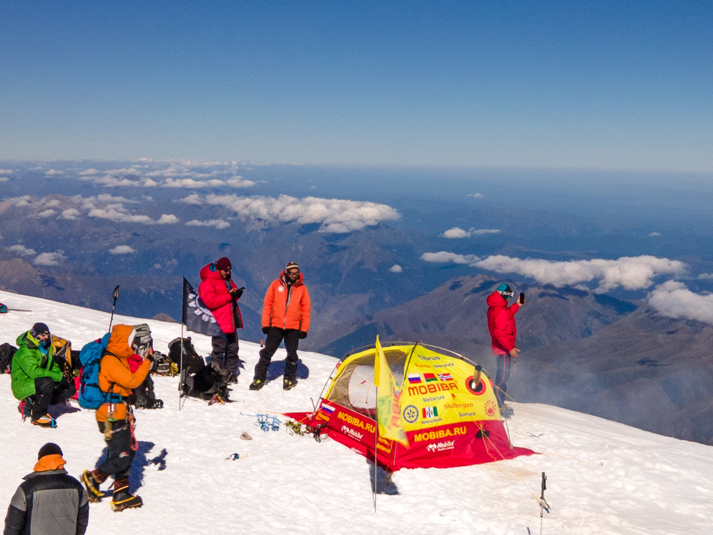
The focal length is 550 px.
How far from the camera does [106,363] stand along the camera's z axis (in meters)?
8.57

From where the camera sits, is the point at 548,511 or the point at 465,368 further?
the point at 465,368

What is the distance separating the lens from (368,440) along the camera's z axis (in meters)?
11.8

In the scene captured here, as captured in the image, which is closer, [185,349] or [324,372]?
[185,349]

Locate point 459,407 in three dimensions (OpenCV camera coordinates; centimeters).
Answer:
(235, 324, 1216)

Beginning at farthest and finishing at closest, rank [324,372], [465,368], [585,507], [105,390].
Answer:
[324,372], [465,368], [585,507], [105,390]

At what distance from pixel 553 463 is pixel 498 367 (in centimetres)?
295

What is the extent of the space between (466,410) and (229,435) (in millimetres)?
5377

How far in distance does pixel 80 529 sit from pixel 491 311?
1132cm

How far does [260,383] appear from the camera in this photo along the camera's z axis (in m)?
14.8

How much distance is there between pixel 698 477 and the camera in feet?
41.8

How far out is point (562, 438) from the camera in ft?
45.7

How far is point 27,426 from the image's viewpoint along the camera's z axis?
11.2m

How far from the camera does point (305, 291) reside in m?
14.2

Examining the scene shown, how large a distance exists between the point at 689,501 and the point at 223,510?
9.91m

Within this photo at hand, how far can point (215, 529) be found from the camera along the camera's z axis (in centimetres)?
857

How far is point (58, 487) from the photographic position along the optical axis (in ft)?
18.3

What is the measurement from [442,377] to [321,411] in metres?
3.05

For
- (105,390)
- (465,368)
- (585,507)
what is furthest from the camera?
(465,368)

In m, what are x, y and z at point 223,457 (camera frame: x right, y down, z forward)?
(-2.71, 3.96, 11.18)

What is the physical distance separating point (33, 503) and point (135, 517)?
3.51 meters

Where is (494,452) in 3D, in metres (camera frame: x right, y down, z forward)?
(3.21, 4.32, 12.24)

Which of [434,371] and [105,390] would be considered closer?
[105,390]
